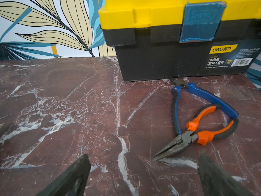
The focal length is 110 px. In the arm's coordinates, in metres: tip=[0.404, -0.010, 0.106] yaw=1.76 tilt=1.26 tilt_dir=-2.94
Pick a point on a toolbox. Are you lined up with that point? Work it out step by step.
Toolbox: at (175, 50)
Going straight down, the gripper lands at: (146, 182)
Offset right in the picture ≈ 0.069 m
Offset up in the picture ≈ 0.203 m
Picture right, in the arm's axes = (cos(yaw), sin(yaw)) = (cos(1.76), sin(1.76)) = (-0.188, 0.982)
Picture up, in the arm's axes = (-sin(yaw), cos(yaw)) = (-0.982, -0.188)
Move = offset right * picture right + offset up * picture up = 0.069 * (-0.188, 0.982) + 0.203 * (-0.982, -0.188) = (-0.212, 0.030) m
Goal = tip + move = (0.404, -0.010) + (-0.212, 0.030) = (0.192, 0.020) m
Length of the move = sqrt((-0.212)^2 + 0.030^2) = 0.214 m
Lined up (within 0.02 m)? 0.214 >= 0.02, so no
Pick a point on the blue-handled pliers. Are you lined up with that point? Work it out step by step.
Blue-handled pliers: at (201, 94)
Going straight down, the gripper lands at: (146, 182)
Offset right in the picture ≈ 0.125 m
Offset up in the picture ≈ 0.145 m
Picture right, in the arm's axes = (cos(yaw), sin(yaw)) = (cos(1.76), sin(1.76)) = (-0.188, 0.982)
Picture up, in the arm's axes = (-sin(yaw), cos(yaw)) = (-0.982, -0.188)
Move = offset right * picture right + offset up * picture up = 0.125 * (-0.188, 0.982) + 0.145 * (-0.982, -0.188) = (-0.166, 0.095) m
Goal = tip + move = (0.404, -0.010) + (-0.166, 0.095) = (0.238, 0.085) m
Length of the move = sqrt((-0.166)^2 + 0.095^2) = 0.191 m
Lined up (within 0.02 m)? 0.191 >= 0.02, so no
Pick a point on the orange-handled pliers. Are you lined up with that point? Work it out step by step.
Orange-handled pliers: at (209, 133)
Going straight down, the gripper lands at: (146, 182)
Offset right in the picture ≈ 0.103 m
Offset up in the picture ≈ 0.056 m
Picture right, in the arm's axes = (cos(yaw), sin(yaw)) = (cos(1.76), sin(1.76)) = (-0.188, 0.982)
Picture up, in the arm's axes = (-sin(yaw), cos(yaw)) = (-0.982, -0.188)
Move = offset right * picture right + offset up * picture up = 0.103 * (-0.188, 0.982) + 0.056 * (-0.982, -0.188) = (-0.074, 0.091) m
Goal = tip + move = (0.404, -0.010) + (-0.074, 0.091) = (0.330, 0.081) m
Length of the move = sqrt((-0.074)^2 + 0.091^2) = 0.117 m
Lined up (within 0.02 m)? 0.117 >= 0.02, so no
